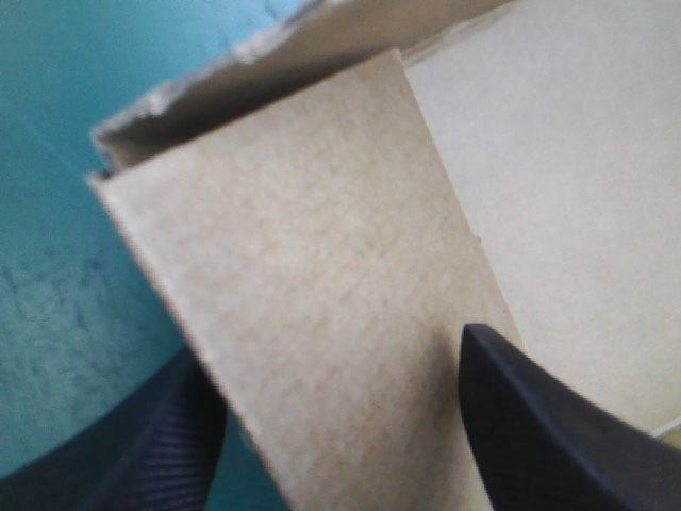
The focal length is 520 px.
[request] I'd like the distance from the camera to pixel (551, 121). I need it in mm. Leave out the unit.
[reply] 203
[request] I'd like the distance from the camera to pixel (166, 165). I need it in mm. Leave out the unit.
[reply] 75
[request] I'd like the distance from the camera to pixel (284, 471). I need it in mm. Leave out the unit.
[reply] 81
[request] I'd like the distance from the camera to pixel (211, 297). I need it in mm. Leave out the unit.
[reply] 77
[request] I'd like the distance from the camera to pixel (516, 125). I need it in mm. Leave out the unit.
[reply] 201
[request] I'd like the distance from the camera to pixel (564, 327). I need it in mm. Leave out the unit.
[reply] 217
